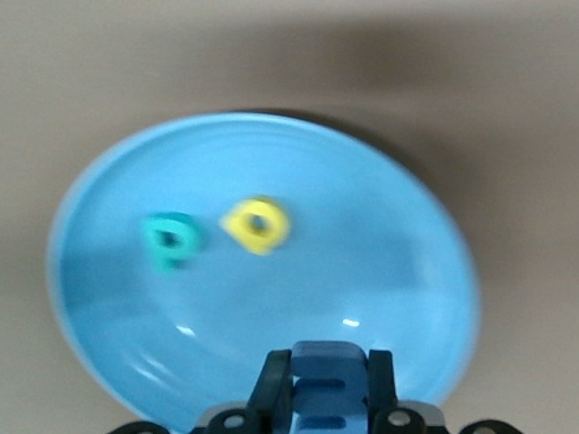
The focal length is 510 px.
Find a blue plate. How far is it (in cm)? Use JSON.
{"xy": [372, 270], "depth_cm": 24.6}
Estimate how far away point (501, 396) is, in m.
0.28
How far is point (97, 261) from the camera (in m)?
0.24
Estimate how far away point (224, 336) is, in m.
0.27
